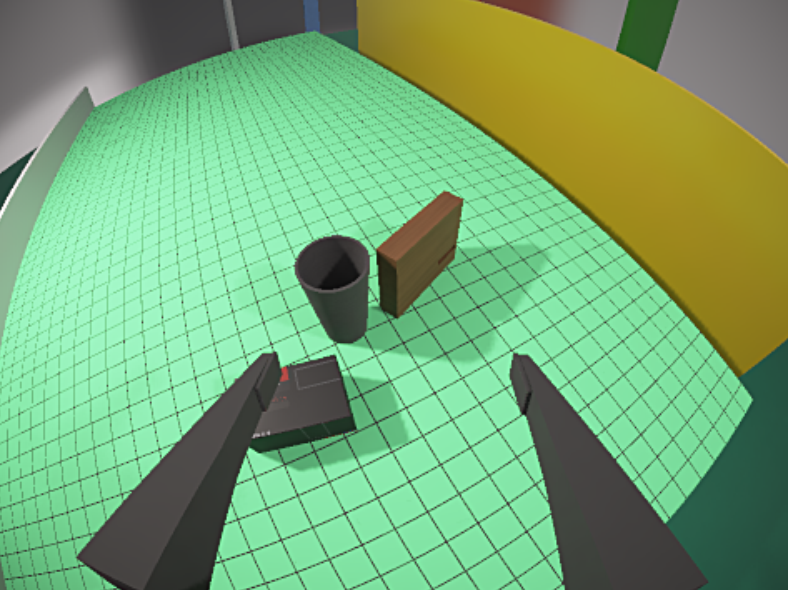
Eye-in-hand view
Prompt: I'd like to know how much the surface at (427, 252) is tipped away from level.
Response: 90 deg

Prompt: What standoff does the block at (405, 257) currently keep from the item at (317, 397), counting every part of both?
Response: 0.089 m

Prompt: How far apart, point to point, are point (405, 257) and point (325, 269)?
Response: 0.084 m

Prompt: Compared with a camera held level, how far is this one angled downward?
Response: 53 deg

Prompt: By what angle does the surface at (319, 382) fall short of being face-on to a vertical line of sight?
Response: 0 deg

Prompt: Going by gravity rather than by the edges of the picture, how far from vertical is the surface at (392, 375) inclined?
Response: 90 deg

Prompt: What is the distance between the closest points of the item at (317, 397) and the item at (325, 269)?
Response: 0.031 m

